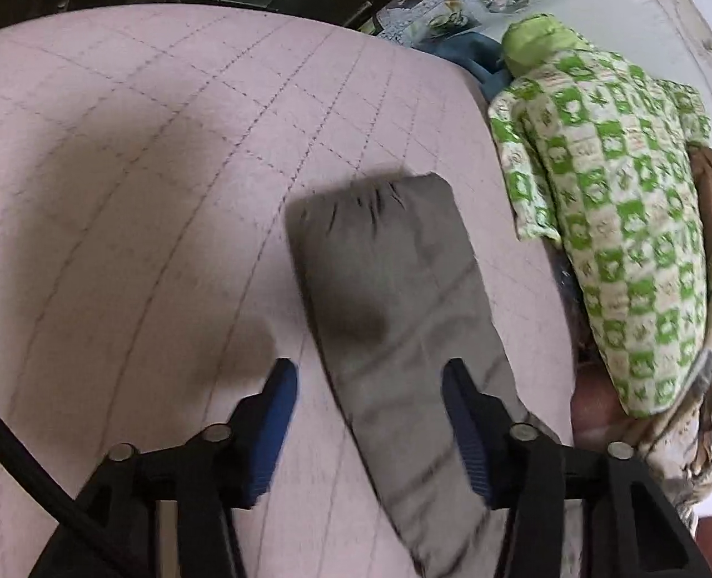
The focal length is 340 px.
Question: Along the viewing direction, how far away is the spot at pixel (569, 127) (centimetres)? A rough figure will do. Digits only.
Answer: 29

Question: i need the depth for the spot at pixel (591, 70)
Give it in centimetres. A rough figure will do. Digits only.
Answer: 26

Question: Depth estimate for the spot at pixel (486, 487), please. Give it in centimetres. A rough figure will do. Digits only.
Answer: 7

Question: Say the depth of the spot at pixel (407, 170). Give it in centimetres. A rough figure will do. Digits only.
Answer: 24

